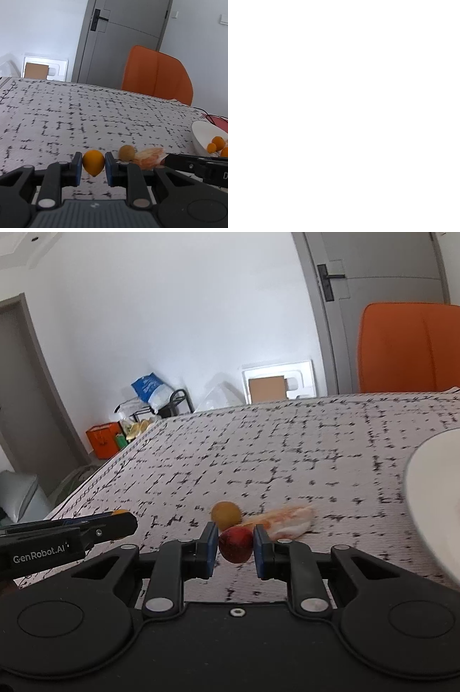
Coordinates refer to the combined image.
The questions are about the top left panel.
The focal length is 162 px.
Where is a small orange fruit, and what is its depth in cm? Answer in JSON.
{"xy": [93, 162], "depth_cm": 13.0}
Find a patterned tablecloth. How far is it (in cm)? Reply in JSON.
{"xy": [57, 122], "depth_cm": 28.1}
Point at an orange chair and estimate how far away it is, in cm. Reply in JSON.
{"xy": [157, 74], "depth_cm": 79.7}
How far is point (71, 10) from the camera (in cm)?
130.2
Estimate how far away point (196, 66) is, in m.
1.083
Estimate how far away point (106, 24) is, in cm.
141.5
